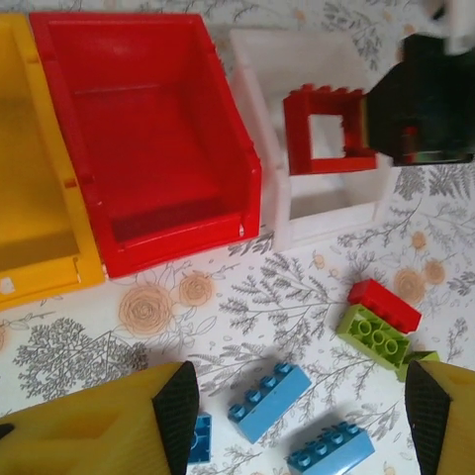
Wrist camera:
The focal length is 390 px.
(1) Camera's-eye view: which sideways move, right or left, would risk hitting the green brick at (362, 329)? Format: JSON
Solution: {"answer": "right"}
(2) Which side of the blue brick at (265, 405), left or right in the camera view, faces away from the green brick at (362, 329)? Format: JSON
Solution: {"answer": "left"}
(3) Should the camera swing left or right to bring the orange-yellow container at (35, 246) toward the centre of the view? Format: JSON
Solution: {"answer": "left"}
(4) To turn away from the orange-yellow container at (35, 246), should the wrist camera pan left or right? Format: JSON
Solution: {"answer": "right"}
